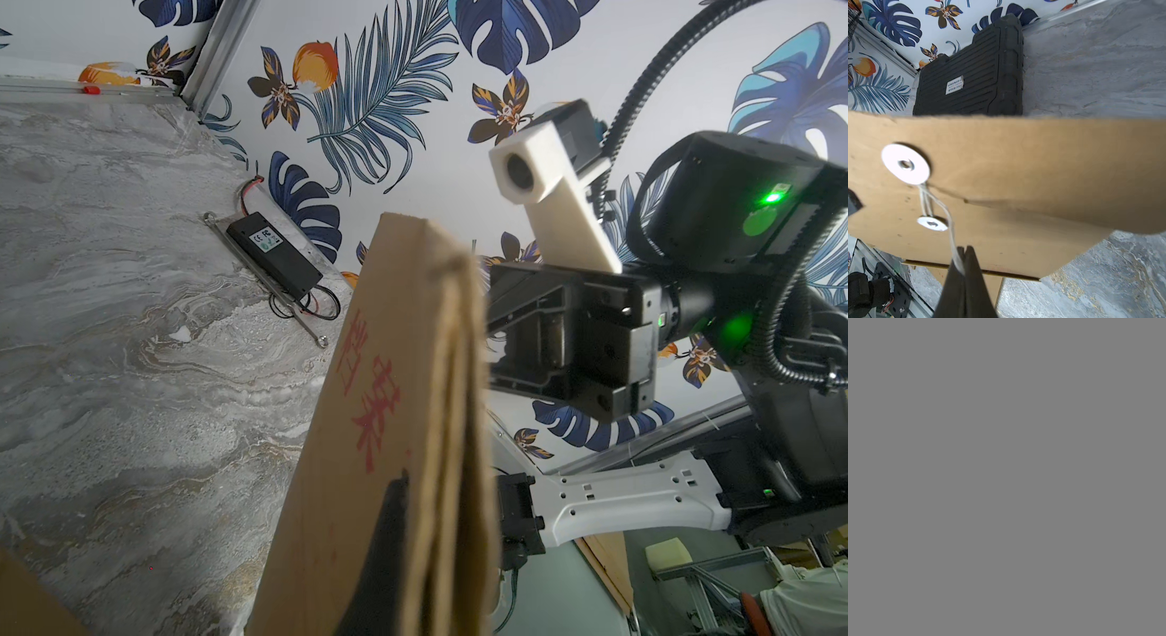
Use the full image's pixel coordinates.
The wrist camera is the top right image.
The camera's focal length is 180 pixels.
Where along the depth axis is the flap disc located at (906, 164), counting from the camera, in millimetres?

Approx. 78 millimetres.

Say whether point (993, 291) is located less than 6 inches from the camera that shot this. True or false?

False.

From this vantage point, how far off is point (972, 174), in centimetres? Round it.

Approx. 8 centimetres.

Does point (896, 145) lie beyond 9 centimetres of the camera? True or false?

False.

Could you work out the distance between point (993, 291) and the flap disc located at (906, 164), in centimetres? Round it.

Approx. 38 centimetres.

